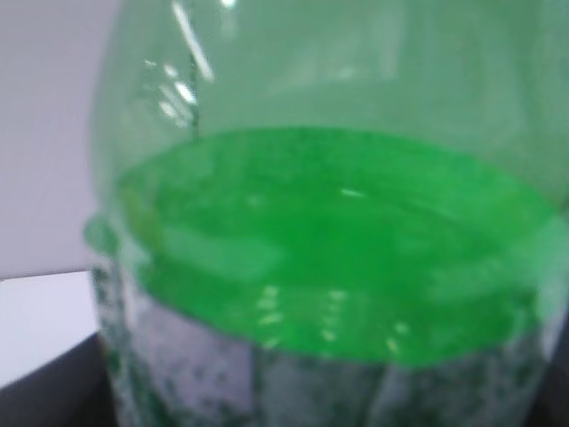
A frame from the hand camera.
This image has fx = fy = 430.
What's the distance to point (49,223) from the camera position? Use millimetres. Approx. 294 millimetres
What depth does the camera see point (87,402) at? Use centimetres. Approx. 7.0 centimetres
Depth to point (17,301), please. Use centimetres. Approx. 25.1 centimetres
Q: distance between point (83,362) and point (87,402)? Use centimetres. Approx. 1.1 centimetres
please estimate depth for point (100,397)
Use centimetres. Approx. 7.4 centimetres
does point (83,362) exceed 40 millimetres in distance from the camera Yep
